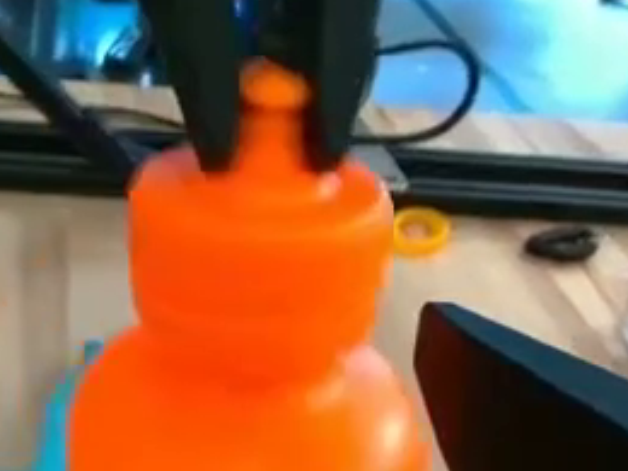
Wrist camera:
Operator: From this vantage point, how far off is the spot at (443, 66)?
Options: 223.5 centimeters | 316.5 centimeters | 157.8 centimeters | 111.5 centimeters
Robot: 316.5 centimeters
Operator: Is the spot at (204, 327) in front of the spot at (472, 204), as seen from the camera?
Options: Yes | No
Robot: Yes
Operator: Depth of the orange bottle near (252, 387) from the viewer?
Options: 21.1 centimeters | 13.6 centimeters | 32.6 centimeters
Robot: 13.6 centimeters
